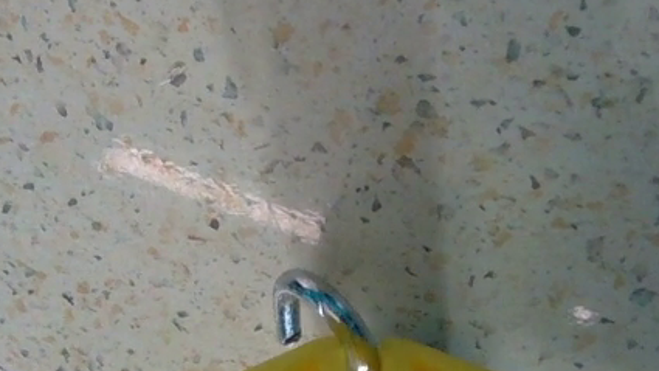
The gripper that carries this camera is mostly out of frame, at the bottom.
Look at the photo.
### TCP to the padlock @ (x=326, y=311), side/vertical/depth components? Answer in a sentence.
Move the gripper 0.6 centimetres to the left, 0.3 centimetres up and 1.0 centimetres forward.

